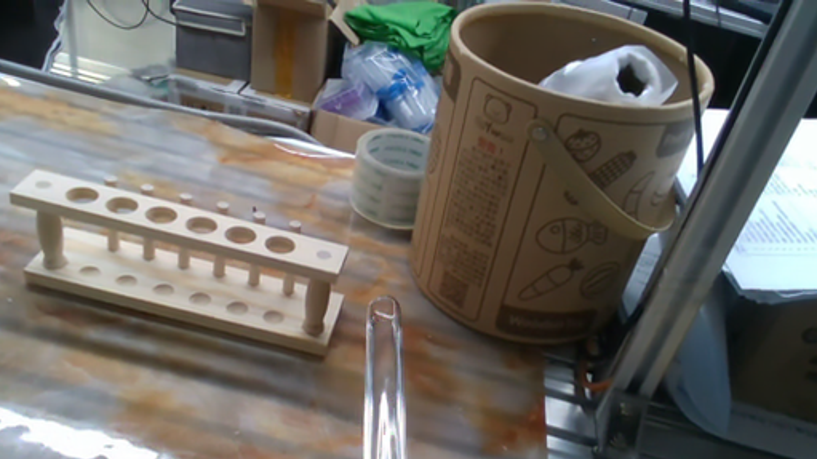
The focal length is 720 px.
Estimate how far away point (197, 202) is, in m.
0.68
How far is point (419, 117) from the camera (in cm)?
197.1
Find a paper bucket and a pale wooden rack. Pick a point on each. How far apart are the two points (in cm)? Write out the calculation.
Paper bucket: at (547, 199), depth ~ 52.0 cm
Pale wooden rack: at (213, 295), depth ~ 56.9 cm
Gap across the image ~ 26.3 cm
Depth gap = 56.9 - 52.0 = 4.9 cm
Total distance = sqrt(gap across the image**2 + depth gap**2) = sqrt(26.3**2 + 4.9**2) = 26.8 cm
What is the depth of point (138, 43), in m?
2.30
